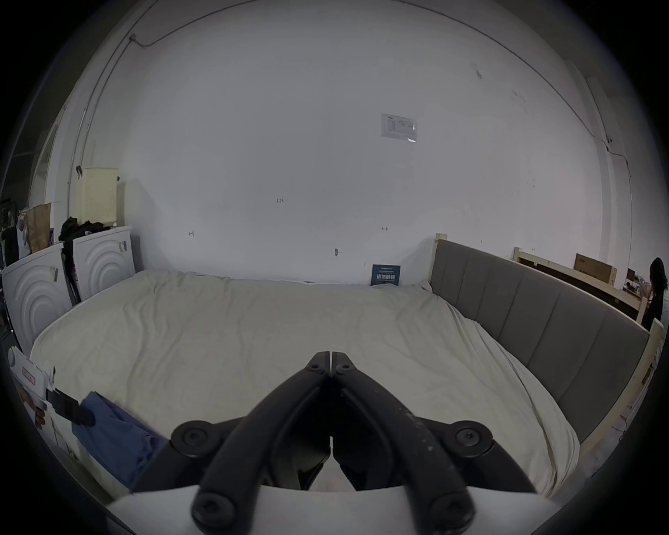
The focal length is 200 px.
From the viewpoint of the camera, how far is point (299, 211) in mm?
1087

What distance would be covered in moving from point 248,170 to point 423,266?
4.056ft

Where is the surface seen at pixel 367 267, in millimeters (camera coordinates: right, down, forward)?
(195, -3, 1179)

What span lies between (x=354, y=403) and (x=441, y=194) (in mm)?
1301

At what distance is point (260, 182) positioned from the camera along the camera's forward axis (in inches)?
40.76

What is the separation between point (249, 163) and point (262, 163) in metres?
0.082

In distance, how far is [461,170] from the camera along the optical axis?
1.018m

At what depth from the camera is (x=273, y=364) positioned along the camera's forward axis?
476mm

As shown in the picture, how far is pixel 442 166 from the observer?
1.016m

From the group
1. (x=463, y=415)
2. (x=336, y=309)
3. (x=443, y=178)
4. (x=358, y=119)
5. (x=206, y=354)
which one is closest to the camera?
(x=463, y=415)

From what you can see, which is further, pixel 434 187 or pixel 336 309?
pixel 434 187

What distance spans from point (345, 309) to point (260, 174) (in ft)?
2.914

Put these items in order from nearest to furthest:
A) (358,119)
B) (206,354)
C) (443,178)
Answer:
(206,354), (358,119), (443,178)

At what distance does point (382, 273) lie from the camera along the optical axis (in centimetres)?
118.9

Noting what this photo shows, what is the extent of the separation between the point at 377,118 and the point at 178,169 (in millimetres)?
1354

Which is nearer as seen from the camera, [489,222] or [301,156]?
[301,156]

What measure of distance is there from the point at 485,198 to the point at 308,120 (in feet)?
4.143

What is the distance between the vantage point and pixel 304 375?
0.082 metres

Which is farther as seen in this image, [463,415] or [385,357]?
[385,357]

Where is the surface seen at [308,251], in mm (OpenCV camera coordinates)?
(-155, -96, 1148)

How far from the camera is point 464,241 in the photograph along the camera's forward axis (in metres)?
1.142

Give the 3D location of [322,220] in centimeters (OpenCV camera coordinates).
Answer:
(-6.8, -27.0, 110.4)

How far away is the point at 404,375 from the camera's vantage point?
0.451 m
